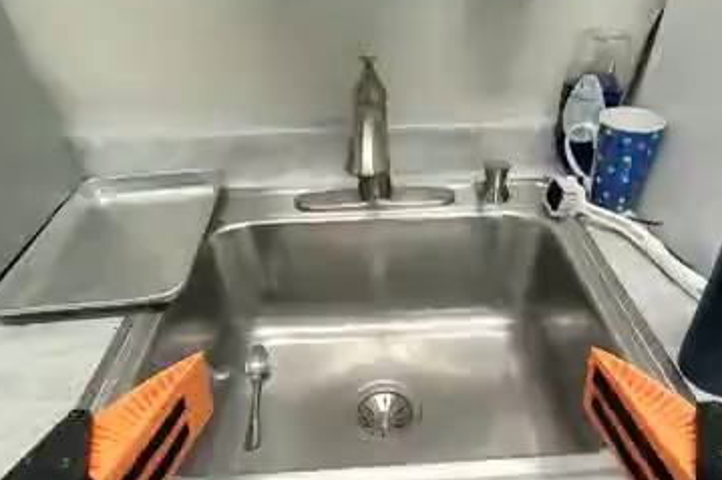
(1) With axes x right, y up, z forward, give the vector in millimeters that goes from the camera to the drain.
Solution: [-13, -243, 722]
